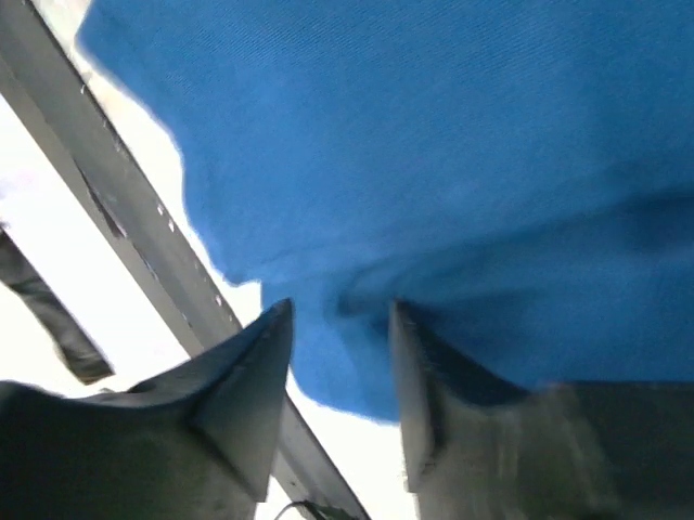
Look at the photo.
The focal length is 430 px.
tool tip to the blue cloth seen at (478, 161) = 7.3 cm
